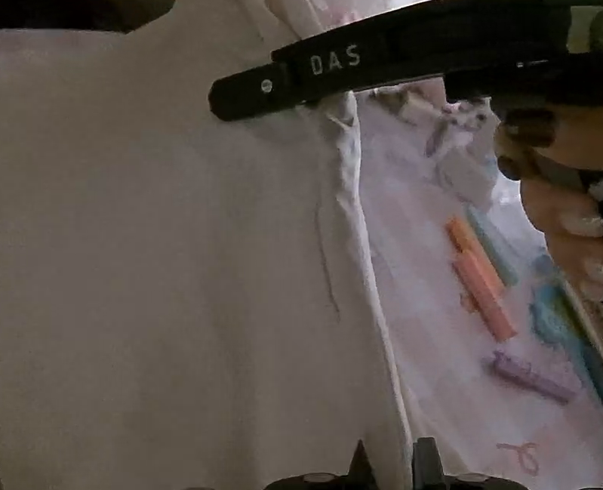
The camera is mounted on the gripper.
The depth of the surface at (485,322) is 38 cm.
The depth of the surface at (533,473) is 31 cm.
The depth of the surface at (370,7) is 44 cm.
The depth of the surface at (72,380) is 24 cm.
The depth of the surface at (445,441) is 30 cm.
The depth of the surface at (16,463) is 20 cm.
